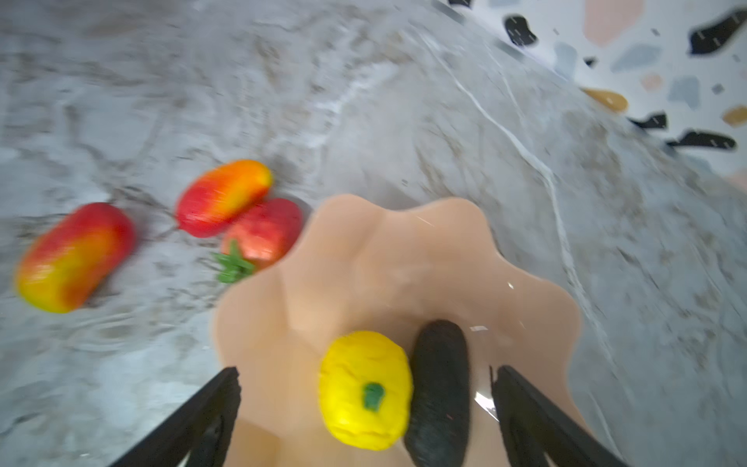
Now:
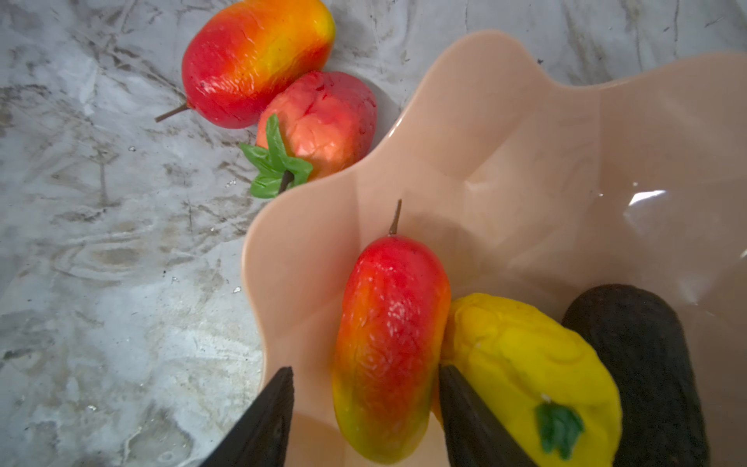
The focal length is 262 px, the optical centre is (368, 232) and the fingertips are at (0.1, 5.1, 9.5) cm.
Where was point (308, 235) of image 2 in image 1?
[253, 306]
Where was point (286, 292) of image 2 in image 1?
[240, 341]
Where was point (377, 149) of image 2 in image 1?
[293, 253]
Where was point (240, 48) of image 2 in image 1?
[213, 196]
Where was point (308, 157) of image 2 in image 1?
[253, 259]
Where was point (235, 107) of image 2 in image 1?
[208, 228]
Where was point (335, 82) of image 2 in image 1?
[272, 211]
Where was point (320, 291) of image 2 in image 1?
[263, 336]
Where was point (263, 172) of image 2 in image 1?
[226, 267]
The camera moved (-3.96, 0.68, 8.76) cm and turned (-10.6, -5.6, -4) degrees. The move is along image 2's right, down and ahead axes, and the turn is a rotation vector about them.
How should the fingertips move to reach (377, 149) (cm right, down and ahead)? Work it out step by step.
Same point in image 1: (293, 253)
Lens distortion: small
With the camera's turn undone = (293, 253) rotated by (10.6, 5.6, 4) degrees = (320, 200)
Disparity in x = 320 − 377 = -57 px
Pixels from centre = 320 − 368 = -48 px
Depth = (focal length × move right − pixels from centre × move ahead) / disparity = (262 × (-3.96) − (-48) × 8.76) / (-57) = (-1037.52 − (-420.48)) / (-57) = -617.04 / (-57) = 10.8 cm
Right of the camera ≈ 0.4 cm
Down from the camera ≈ -3.2 cm
Offset = (right, down, depth) − fingertips = (0.4, -3.2, 10.8) − (0.1, 5.1, 9.5) = (0.3, -8.3, 1.3) cm
Would the fingertips close on that exact spot? no
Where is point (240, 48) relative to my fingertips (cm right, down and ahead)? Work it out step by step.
Same point in image 1: (213, 196)
Lens distortion: small
With the camera's turn undone = (213, 196) rotated by (10.6, 5.6, 4) degrees = (244, 138)
Disparity in y = 138 − 48 = 90 px
Pixels from centre = 138 − 232 = -94 px
Depth = (focal length × move down − pixels from centre × move ahead) / disparity = (262 × 0.68 − (-94) × 8.76) / 90 = (178.16 − (-823.44)) / 90 = 1001.6 / 90 = 11.1 cm
Right of the camera ≈ -5.4 cm
Down from the camera ≈ -7.3 cm
Offset = (right, down, depth) − fingertips = (-5.4, -7.3, 11.1) − (0.1, 5.1, 9.5) = (-5.5, -12.4, 1.6) cm
Would the fingertips close on that exact spot? no
